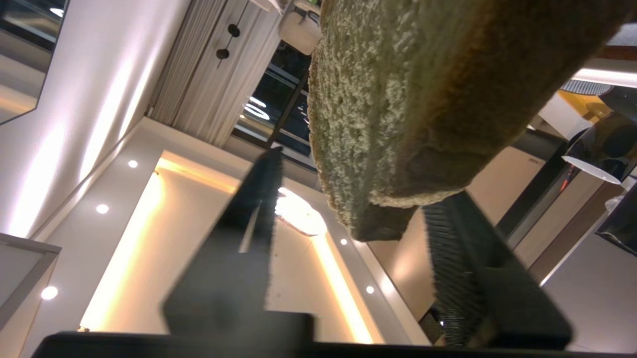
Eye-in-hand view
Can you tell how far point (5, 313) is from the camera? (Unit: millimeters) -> 500 millimeters
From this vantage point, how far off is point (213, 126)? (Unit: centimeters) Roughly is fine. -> 415 centimeters
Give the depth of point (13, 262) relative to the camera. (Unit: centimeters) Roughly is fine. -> 56 centimeters
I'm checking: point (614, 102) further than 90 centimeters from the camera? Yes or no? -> no
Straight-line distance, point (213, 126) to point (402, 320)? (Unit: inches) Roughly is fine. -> 127 inches
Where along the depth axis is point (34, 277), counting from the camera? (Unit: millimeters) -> 563 millimeters
